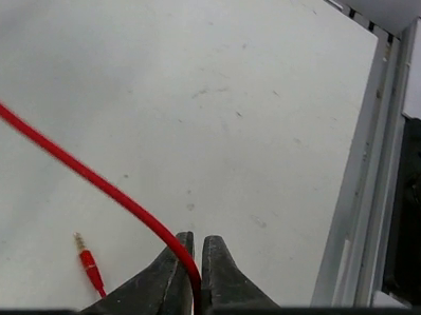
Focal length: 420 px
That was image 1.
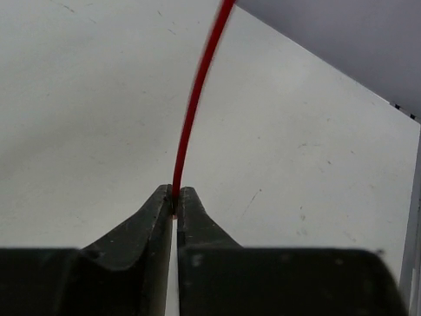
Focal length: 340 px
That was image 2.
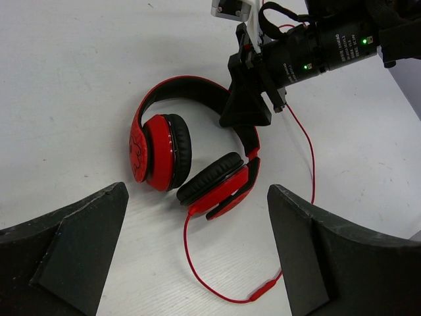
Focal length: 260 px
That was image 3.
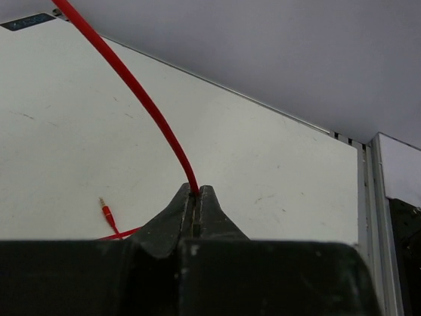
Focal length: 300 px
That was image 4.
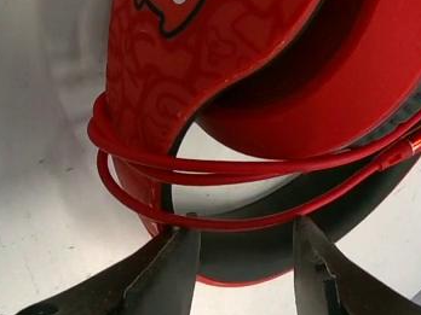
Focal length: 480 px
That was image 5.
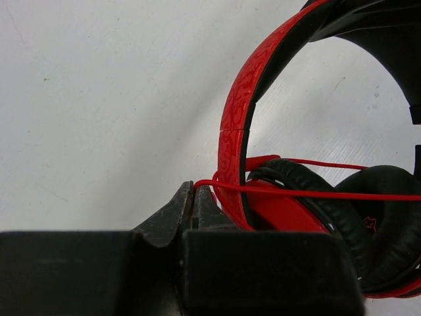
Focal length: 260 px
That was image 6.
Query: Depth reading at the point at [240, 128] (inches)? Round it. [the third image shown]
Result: The z-distance from the camera to the point at [240, 128] is 15 inches.
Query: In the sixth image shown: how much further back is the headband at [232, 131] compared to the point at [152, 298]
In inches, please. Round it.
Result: How much farther the headband at [232, 131] is than the point at [152, 298] from the camera: 3 inches.
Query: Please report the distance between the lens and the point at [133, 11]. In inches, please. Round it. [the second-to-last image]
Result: The camera sees the point at [133, 11] at a depth of 4 inches.
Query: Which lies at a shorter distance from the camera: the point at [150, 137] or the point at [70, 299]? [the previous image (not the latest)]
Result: Measured from the camera, the closer of the point at [150, 137] and the point at [70, 299] is the point at [70, 299].
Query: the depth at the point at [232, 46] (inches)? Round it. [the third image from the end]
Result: Measured from the camera, the point at [232, 46] is 24 inches away.
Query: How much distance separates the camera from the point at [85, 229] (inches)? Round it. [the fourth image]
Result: The point at [85, 229] is at a depth of 12 inches.
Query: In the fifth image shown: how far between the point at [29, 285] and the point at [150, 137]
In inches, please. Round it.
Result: In the real scene, the point at [29, 285] and the point at [150, 137] are separated by 4 inches, point to point.
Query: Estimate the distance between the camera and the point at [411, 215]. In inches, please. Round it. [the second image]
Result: The point at [411, 215] lies at roughly 16 inches from the camera.
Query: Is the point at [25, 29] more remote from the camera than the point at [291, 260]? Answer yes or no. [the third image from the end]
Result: Yes
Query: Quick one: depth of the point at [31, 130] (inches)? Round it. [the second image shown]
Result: Seen from the camera, the point at [31, 130] lies at a depth of 11 inches.
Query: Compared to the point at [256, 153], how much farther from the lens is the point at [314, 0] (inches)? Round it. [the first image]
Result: Subtracting the depth of the point at [256, 153] from that of the point at [314, 0] gives 6 inches.
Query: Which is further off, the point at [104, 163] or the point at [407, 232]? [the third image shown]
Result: Between the point at [104, 163] and the point at [407, 232], the greater distance from the camera belongs to the point at [407, 232].
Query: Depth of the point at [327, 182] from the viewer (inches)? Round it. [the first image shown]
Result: Measured from the camera, the point at [327, 182] is 14 inches away.
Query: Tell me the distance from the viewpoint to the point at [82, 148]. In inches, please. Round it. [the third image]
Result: Looking through the camera, the point at [82, 148] is about 12 inches away.
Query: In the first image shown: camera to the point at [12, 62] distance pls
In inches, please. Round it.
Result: Looking through the camera, the point at [12, 62] is about 12 inches away.
